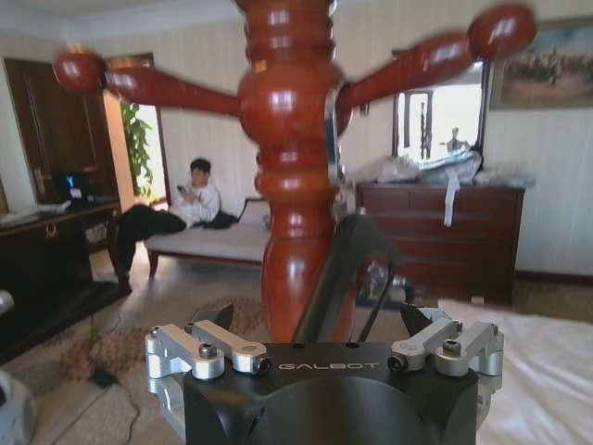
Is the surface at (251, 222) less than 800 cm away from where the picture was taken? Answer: yes
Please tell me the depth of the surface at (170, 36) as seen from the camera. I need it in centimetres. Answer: That's 356 cm.
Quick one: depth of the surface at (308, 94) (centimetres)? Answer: It's roughly 26 cm from the lens.
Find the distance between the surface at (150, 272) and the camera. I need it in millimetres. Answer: 3464 mm from the camera.
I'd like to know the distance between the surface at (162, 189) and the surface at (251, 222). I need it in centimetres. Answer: I'd say 136 cm.
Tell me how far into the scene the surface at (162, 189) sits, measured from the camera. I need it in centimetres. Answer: The depth is 428 cm.
